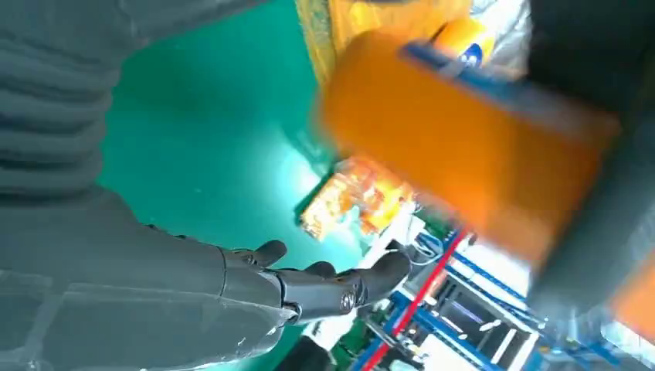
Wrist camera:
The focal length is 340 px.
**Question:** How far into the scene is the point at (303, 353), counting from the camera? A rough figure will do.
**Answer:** 83 centimeters

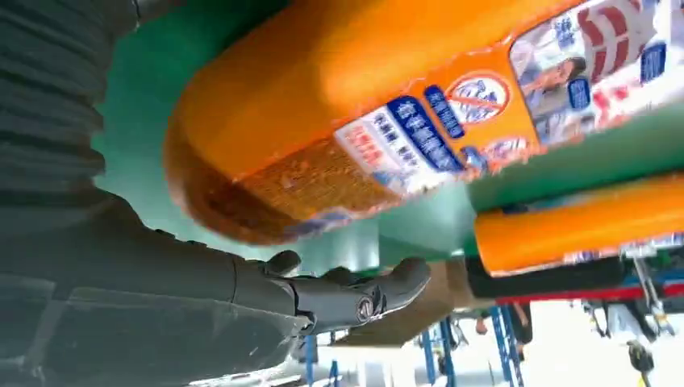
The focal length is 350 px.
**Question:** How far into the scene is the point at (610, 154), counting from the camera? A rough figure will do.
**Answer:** 29 centimeters

